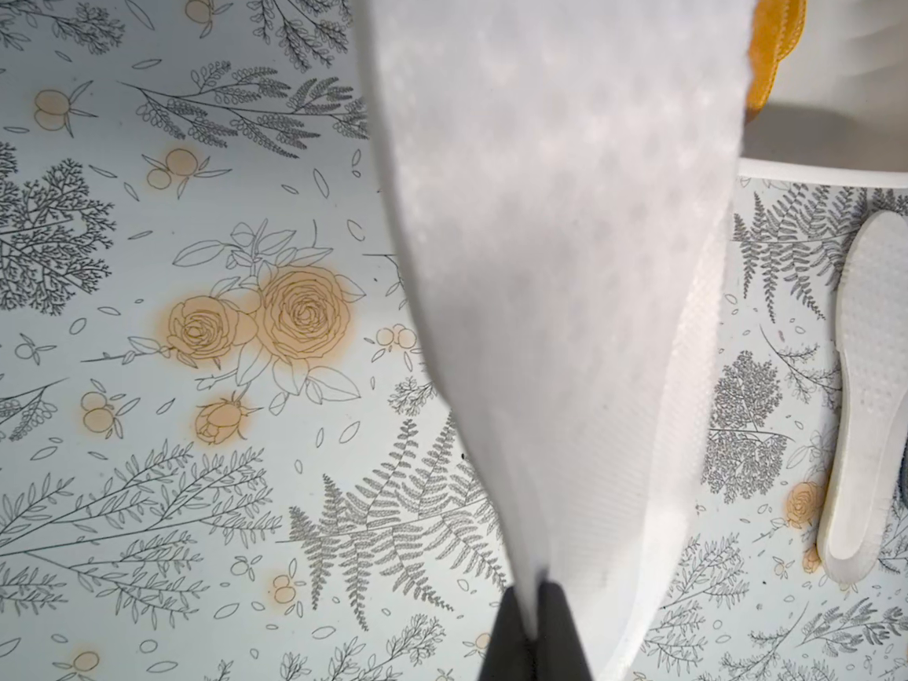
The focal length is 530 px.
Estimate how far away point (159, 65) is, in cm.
22.2
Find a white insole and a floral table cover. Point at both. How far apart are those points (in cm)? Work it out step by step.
White insole: at (876, 331), depth ~ 36.7 cm
Floral table cover: at (133, 547), depth ~ 23.0 cm
Offset in the image plane ~ 42.2 cm
Depth offset = 36.7 - 23.0 = 13.7 cm
Total distance = sqrt(offset in the image plane**2 + depth offset**2) = sqrt(42.2**2 + 13.7**2) = 44.4 cm
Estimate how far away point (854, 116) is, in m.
0.331
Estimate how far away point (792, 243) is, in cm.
34.2
